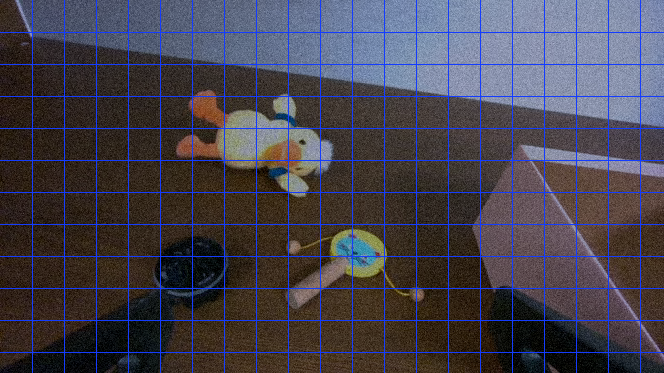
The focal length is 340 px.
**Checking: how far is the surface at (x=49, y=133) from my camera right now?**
Roughly 379 mm.

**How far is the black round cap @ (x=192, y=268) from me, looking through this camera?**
Roughly 242 mm.

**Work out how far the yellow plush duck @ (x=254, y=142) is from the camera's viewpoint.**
Roughly 335 mm.

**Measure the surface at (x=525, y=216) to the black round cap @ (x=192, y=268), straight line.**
Roughly 251 mm.

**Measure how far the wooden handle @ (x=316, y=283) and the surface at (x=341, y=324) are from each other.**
Roughly 35 mm.

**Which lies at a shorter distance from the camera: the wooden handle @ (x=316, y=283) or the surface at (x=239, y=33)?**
The wooden handle @ (x=316, y=283).

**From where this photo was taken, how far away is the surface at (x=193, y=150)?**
Roughly 338 mm.

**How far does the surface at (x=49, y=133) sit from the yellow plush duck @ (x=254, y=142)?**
Roughly 250 mm.

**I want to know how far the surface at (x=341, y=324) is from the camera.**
Roughly 247 mm.

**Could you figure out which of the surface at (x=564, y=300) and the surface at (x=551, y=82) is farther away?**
The surface at (x=551, y=82).

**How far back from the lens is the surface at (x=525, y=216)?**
Roughly 255 mm.

